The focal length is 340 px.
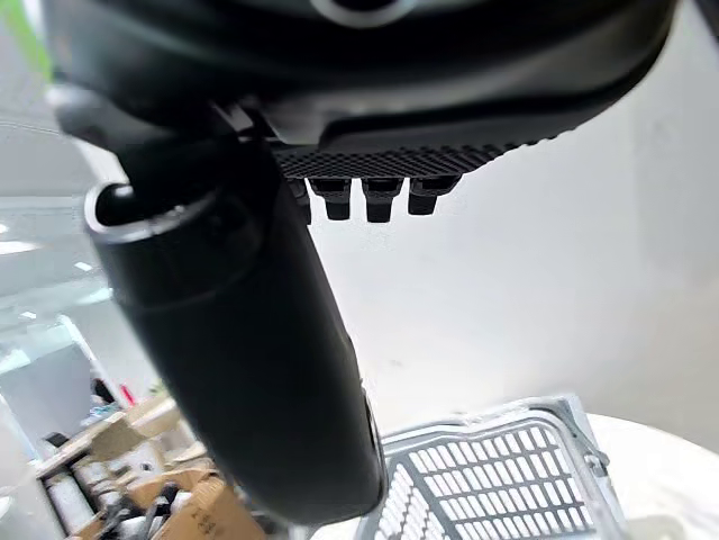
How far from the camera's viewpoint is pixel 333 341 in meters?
0.069

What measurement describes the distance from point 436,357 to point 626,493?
36.7cm

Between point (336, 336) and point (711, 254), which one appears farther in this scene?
point (711, 254)

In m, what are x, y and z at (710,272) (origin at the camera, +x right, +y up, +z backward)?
(0.610, 0.013, -0.581)

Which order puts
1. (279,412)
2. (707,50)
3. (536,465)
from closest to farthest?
(279,412) < (536,465) < (707,50)

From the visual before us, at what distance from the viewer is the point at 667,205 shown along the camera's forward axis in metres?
0.584

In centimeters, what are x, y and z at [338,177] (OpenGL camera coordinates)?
(-0.5, 2.8, -9.3)

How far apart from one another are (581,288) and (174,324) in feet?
2.435

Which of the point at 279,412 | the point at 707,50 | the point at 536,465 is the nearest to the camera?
the point at 279,412

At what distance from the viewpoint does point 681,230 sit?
58.4cm

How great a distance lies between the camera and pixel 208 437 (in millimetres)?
68

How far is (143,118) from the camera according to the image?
5.2cm

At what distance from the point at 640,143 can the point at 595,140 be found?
70 mm

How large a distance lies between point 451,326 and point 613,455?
33.3 cm

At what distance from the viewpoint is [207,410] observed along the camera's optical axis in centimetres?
6.5

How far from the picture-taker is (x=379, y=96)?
0.170ft

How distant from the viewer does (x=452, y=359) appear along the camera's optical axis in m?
0.740

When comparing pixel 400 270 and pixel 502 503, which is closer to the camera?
pixel 502 503

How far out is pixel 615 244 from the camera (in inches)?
24.26

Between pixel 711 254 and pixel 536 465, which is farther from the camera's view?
pixel 711 254

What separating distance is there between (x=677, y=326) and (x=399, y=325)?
508mm

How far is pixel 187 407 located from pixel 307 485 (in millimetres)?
36

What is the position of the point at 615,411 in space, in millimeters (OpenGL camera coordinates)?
(503, -256, -663)
